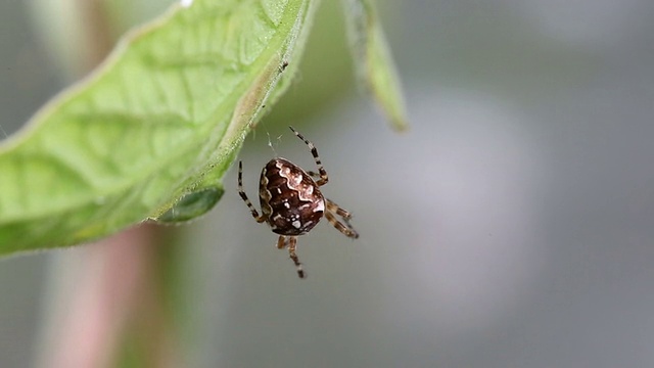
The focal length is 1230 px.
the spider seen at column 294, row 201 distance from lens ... 143mm
